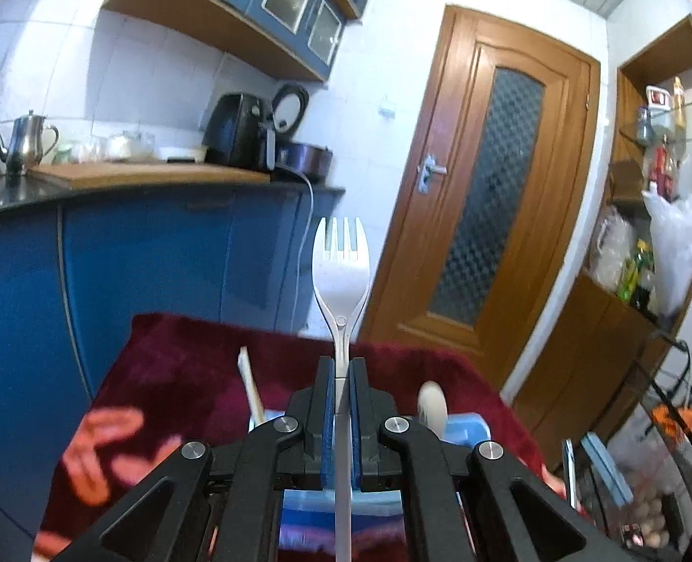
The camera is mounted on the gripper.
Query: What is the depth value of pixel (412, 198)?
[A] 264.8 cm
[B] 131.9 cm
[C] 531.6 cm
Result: B
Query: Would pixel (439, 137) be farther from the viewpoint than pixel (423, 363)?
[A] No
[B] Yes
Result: B
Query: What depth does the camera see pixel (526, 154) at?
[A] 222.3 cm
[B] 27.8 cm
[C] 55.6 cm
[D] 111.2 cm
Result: D
